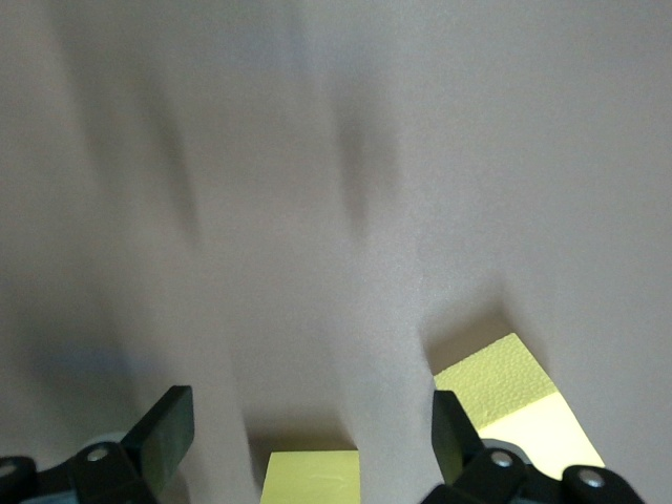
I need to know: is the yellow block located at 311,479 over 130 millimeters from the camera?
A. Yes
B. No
A
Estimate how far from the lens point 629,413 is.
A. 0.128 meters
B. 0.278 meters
B
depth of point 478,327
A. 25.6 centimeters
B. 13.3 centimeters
A
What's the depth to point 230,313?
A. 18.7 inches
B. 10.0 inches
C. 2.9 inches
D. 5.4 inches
B
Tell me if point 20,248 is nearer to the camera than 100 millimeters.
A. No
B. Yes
A
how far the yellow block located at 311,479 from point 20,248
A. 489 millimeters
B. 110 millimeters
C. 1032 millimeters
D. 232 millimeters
D
